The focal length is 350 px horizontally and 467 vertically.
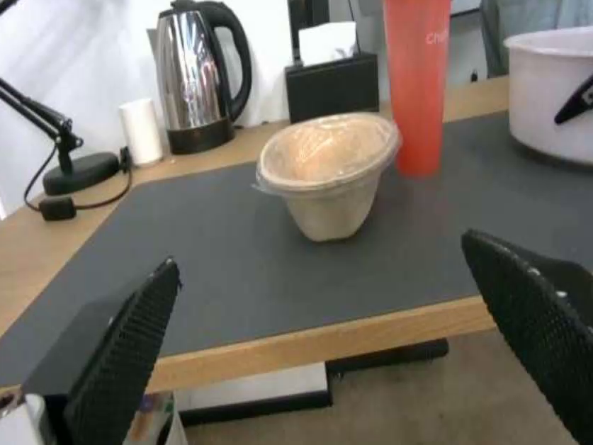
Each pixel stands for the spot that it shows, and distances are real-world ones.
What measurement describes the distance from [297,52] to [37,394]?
892 mm

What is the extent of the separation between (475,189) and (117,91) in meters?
0.818

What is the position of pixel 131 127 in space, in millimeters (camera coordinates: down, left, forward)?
(-142, 332, 692)

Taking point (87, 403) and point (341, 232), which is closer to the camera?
point (87, 403)

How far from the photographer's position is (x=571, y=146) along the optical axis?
378 mm

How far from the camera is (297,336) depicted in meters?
0.263

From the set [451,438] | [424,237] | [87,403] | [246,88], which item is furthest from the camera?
[451,438]

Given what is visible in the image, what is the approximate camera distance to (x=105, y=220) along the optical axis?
1.680 ft

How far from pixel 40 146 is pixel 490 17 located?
4.767ft

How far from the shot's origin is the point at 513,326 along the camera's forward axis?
99mm

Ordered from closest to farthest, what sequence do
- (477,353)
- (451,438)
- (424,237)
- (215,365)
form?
1. (215,365)
2. (424,237)
3. (451,438)
4. (477,353)

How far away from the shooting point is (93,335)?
0.081 m

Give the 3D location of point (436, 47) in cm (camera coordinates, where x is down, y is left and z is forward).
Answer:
(-15.0, -16.0, 40.1)

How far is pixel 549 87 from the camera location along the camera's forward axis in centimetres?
37.6

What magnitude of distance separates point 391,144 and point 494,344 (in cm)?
136.6

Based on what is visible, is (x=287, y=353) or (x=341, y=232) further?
(x=341, y=232)

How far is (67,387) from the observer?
68 mm

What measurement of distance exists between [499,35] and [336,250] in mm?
1222

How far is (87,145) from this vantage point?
88.5cm

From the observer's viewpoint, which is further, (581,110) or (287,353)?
(581,110)

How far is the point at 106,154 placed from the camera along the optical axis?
2.453 feet

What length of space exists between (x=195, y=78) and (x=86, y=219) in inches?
12.15

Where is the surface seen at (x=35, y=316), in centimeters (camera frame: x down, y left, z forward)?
(6.9, 25.5, 33.2)
